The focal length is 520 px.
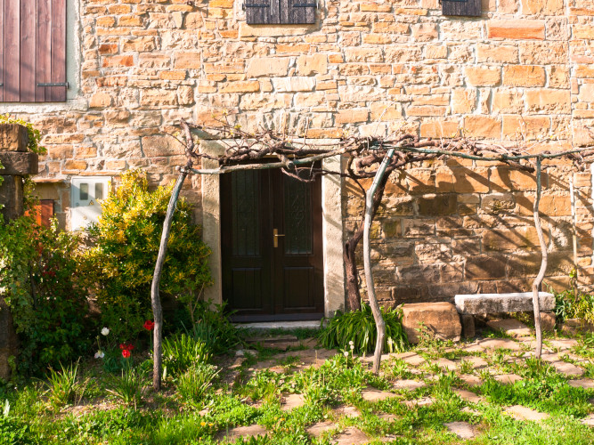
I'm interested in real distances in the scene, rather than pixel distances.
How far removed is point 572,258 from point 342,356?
3224mm

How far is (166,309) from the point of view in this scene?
5.43 m

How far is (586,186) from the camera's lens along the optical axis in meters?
5.88

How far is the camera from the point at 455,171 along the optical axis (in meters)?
5.80

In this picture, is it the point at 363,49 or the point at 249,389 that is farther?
the point at 363,49

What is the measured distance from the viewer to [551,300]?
535 centimetres

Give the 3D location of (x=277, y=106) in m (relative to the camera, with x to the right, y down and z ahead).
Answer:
(-0.21, -1.28, 5.63)

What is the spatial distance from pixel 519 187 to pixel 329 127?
231cm

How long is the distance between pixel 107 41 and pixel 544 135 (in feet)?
16.4

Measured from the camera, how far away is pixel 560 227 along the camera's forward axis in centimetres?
591

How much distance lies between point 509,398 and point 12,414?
3.52 meters

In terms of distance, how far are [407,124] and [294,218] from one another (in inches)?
65.3

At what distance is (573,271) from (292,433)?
420 centimetres

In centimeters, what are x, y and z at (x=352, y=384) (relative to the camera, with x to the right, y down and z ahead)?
(43, 124, 400)

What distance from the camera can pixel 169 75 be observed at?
5575 millimetres

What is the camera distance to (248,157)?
5523 mm

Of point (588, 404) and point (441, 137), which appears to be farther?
point (441, 137)

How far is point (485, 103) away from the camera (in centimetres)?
577

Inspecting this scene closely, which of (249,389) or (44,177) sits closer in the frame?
(249,389)

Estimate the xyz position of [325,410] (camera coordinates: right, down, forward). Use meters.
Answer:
(0.20, 1.31, 3.66)

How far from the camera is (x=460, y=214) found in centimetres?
581
